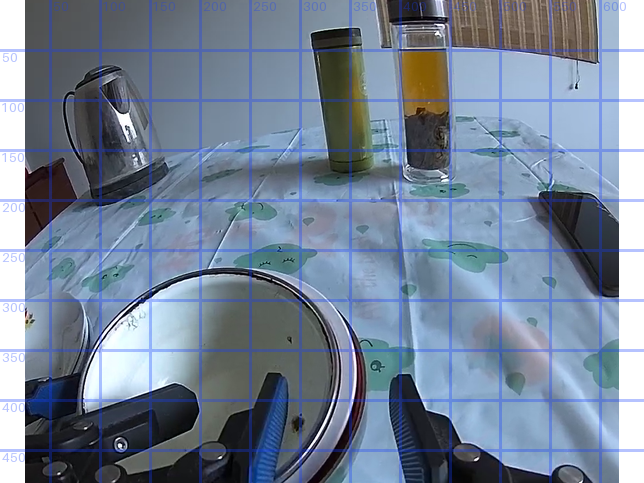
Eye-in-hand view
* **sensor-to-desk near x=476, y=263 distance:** 25.5 cm
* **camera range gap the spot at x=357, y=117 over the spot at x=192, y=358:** 26.4 cm
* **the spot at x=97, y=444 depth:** 7.7 cm
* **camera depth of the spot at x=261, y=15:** 145.9 cm
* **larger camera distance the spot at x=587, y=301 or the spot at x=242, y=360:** the spot at x=587, y=301
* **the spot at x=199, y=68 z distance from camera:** 161.6 cm
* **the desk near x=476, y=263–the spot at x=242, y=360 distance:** 18.9 cm
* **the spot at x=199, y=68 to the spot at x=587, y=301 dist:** 188.9 cm
